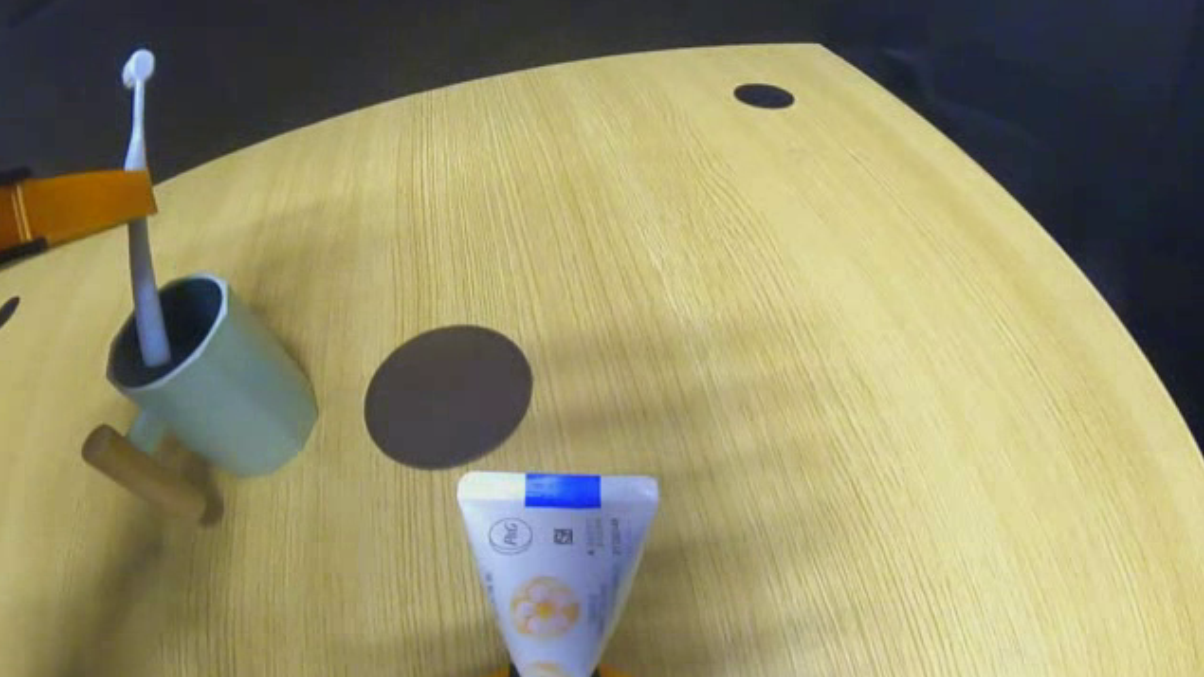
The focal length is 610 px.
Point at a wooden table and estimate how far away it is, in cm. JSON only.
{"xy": [844, 387], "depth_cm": 26.7}
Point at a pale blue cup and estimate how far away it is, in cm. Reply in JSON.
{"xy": [228, 387], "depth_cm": 24.2}
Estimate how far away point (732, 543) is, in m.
0.238
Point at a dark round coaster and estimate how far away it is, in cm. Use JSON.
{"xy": [448, 397], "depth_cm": 30.1}
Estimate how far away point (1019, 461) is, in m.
0.227
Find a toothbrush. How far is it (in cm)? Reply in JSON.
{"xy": [141, 262], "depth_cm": 20.0}
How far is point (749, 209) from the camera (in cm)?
34.3
